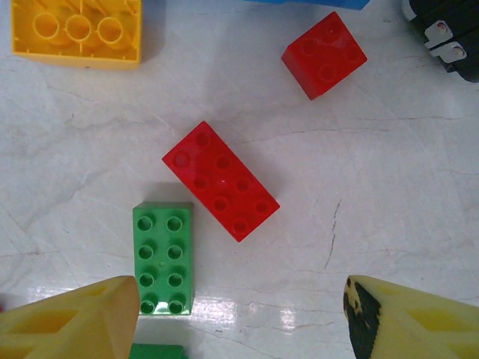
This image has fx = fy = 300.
Input: Which is horizontally closer to the left edge of the image, the long green lego @ <162, 258> or the orange brick @ <75, 29>?
Output: The orange brick
Input: If the gripper needs to reach the orange brick @ <75, 29>, does it go right or left from the camera's viewpoint?
Output: Left
Input: From the camera's view, to sweep the long green lego @ <162, 258> away from the gripper, do you sweep to the right?
Output: No
